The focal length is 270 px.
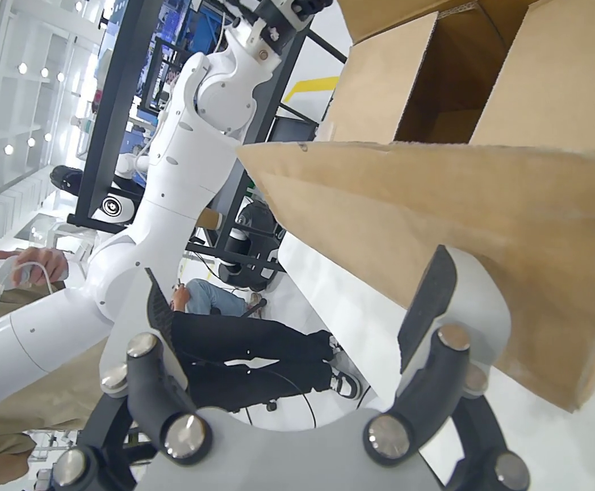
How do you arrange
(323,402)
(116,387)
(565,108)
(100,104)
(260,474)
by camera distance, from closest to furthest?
(260,474) < (116,387) < (565,108) < (100,104) < (323,402)

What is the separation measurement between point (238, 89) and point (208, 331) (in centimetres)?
90.1

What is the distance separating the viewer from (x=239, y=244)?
1671 mm

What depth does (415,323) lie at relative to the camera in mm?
93

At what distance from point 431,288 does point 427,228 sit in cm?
4.0

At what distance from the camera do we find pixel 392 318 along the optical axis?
1.262 ft

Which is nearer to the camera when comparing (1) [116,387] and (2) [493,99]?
(1) [116,387]

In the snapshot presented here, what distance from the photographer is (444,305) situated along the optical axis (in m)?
0.084

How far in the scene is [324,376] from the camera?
4.061 ft

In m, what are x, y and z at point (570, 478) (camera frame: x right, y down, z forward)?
(0.225, 0.191, 0.202)

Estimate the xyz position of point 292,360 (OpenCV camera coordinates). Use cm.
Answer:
(-3.2, 50.3, 117.1)

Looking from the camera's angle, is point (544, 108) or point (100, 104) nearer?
point (544, 108)

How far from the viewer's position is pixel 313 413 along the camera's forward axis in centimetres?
133.3

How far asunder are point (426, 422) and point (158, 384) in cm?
6.8

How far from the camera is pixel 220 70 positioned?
352 millimetres

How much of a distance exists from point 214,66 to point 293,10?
0.401 feet

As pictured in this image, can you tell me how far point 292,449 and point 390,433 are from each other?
0.022 metres

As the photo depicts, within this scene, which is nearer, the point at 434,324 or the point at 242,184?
the point at 434,324

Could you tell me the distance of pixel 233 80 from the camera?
13.83 inches

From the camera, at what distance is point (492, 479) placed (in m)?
0.064

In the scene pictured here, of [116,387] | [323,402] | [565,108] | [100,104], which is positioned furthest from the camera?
[323,402]

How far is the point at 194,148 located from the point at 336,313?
33.6 cm

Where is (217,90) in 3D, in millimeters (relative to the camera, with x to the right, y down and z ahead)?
(-107, -197, 351)
